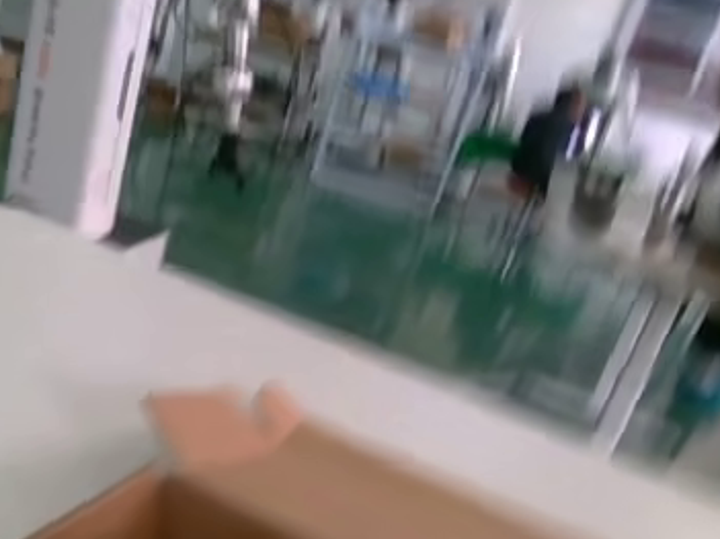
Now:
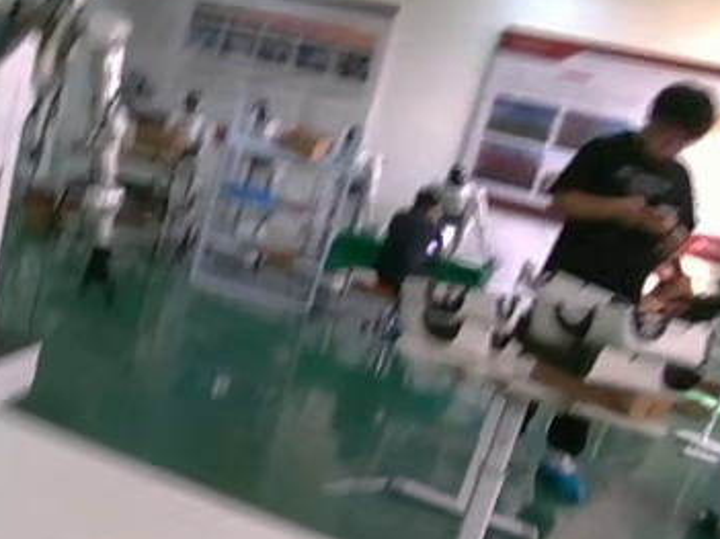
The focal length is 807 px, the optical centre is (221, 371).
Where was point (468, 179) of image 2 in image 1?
[618, 72]
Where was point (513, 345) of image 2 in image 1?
[670, 242]
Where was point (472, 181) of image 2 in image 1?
[622, 75]
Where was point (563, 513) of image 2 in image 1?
[703, 424]
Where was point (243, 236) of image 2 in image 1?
[368, 130]
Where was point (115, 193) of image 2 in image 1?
[245, 77]
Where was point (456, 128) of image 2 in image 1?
[607, 15]
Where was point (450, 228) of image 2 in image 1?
[593, 128]
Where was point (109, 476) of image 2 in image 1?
[270, 328]
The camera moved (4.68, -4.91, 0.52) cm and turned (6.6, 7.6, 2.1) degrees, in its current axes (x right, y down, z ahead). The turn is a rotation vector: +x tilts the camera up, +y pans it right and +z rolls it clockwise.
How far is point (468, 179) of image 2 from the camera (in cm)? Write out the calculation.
In image 1: (618, 72)
Lens distortion: small
With the camera's turn undone = (618, 72) rotated by (-6.6, -7.6, -2.1) degrees = (473, 175)
Parallax in x = 473 - 468 = 5 px, too small to triangulate
Depth ≈ 657.8 cm
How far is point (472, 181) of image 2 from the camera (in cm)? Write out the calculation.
In image 1: (622, 75)
Lens distortion: small
With the camera's turn undone = (622, 75) rotated by (-6.6, -7.6, -2.1) degrees = (477, 178)
Parallax in x = 477 - 472 = 5 px, too small to triangulate
Depth ≈ 661.0 cm
